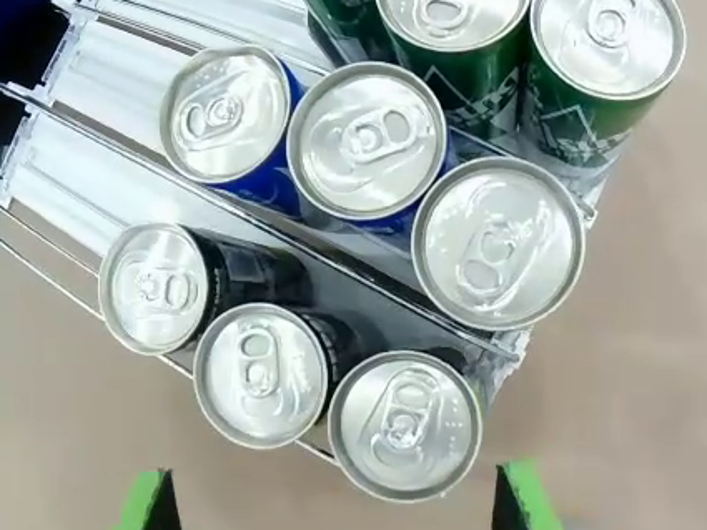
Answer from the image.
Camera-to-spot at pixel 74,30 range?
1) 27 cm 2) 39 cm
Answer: 2)
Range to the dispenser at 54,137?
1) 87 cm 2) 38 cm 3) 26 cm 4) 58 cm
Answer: 2)
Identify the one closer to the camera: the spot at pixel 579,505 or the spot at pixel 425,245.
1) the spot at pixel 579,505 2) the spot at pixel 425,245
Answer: 2)
